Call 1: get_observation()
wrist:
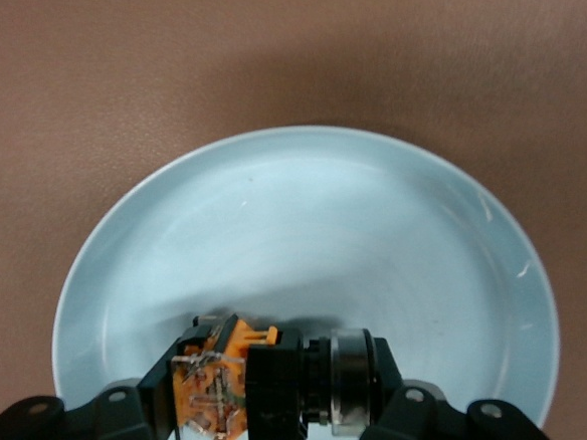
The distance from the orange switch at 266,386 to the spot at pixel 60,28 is 13.8 centimetres.
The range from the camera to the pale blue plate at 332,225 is 14.5 centimetres.
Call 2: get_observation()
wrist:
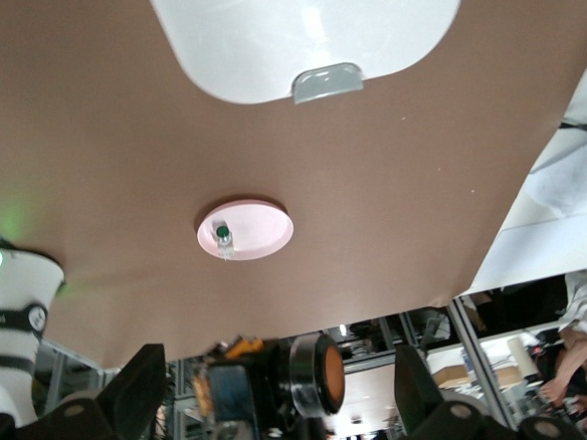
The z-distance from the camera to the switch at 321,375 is 28.7 centimetres.
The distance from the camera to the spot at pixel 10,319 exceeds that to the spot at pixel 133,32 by 20.8 centimetres.
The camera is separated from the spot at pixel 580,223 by 99.4 centimetres.
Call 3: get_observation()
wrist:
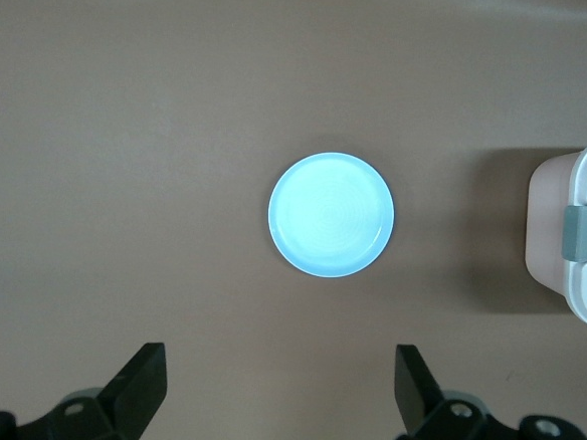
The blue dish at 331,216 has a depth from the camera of 58.9 centimetres.
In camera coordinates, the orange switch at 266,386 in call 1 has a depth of 12.1 centimetres.
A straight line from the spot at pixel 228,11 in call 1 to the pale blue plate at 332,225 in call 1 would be 8.3 centimetres long.
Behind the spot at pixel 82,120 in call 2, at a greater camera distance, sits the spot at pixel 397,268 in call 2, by 50.6 centimetres.
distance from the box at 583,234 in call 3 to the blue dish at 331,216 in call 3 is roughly 31.7 centimetres
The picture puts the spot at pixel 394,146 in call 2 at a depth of 64.7 centimetres.
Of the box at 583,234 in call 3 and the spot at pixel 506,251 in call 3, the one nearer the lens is the box at 583,234 in call 3.
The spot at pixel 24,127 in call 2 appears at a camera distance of 50.9 centimetres.
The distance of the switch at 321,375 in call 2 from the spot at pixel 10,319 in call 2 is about 60.0 centimetres.
